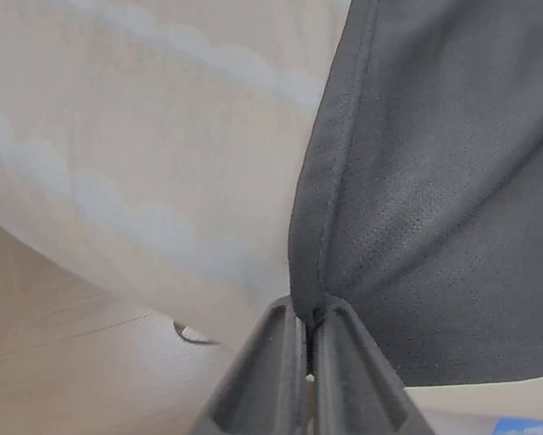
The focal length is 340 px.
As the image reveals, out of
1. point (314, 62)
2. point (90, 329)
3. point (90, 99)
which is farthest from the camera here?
point (90, 329)

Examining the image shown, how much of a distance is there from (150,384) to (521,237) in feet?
1.68

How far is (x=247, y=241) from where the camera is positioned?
4.92 inches

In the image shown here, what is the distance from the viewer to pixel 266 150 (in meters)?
0.13

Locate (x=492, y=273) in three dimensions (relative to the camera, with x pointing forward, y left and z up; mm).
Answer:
(129, -92, -28)

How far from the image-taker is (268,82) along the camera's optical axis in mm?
137

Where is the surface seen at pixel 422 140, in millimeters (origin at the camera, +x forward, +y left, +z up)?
(136, -66, 32)

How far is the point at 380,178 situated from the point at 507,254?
6.9 centimetres

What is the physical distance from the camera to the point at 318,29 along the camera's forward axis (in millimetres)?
149

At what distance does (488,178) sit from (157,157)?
139mm

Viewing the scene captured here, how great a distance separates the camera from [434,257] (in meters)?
0.13

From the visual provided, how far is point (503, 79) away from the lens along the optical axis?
0.485 ft

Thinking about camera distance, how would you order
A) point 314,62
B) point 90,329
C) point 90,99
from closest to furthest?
point 90,99, point 314,62, point 90,329

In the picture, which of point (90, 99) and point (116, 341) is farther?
point (116, 341)

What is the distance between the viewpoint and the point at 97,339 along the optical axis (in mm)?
482

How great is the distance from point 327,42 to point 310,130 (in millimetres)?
52

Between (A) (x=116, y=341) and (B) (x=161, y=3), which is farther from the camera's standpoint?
(A) (x=116, y=341)

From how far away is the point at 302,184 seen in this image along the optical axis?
0.417 feet

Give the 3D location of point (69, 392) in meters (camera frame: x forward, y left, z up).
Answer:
(0.455, 0.294, -0.266)

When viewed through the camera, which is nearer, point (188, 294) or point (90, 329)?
point (188, 294)

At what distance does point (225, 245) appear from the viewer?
4.90 inches

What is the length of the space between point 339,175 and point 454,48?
10.7 centimetres

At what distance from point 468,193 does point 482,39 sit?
0.339 ft
